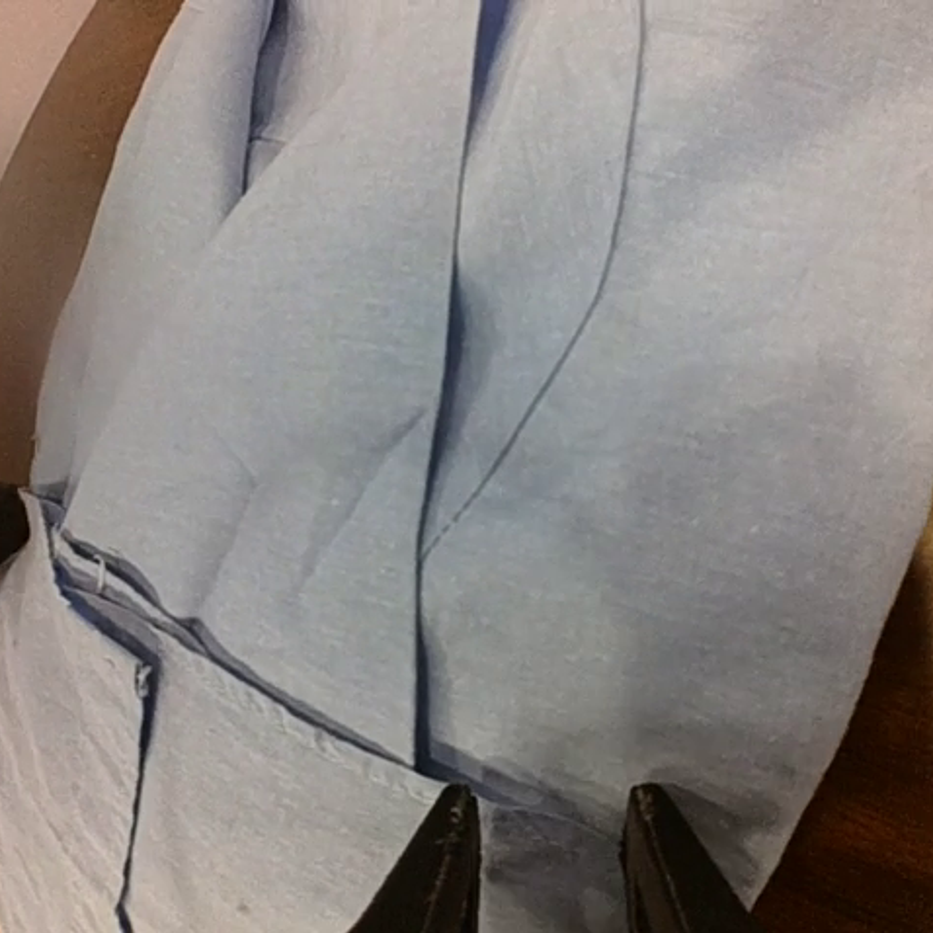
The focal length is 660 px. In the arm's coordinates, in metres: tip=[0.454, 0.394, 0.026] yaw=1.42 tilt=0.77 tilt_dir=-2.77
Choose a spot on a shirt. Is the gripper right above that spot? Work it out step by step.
Shirt: pixel (592, 391)
Where the gripper would land: (568, 810)
Gap right in the picture ≈ 0.007 m
Gap up in the picture ≈ 0.068 m
Picture right, in the arm's axes = (cos(yaw), sin(yaw)) = (cos(1.42), sin(1.42)) = (0.150, 0.989)
Picture up, in the arm's axes = (-sin(yaw), cos(yaw)) = (-0.989, 0.150)
Move = gap right * picture right + gap up * picture up = 0.007 * (0.150, 0.989) + 0.068 * (-0.989, 0.150) = (-0.066, 0.017) m
Goal = tip + move = (0.454, 0.394) + (-0.066, 0.017) = (0.388, 0.411) m
Distance to move = sqrt((-0.066)^2 + 0.017^2) = 0.068 m
Lined up (within 0.02 m)? 0.068 >= 0.02, so no
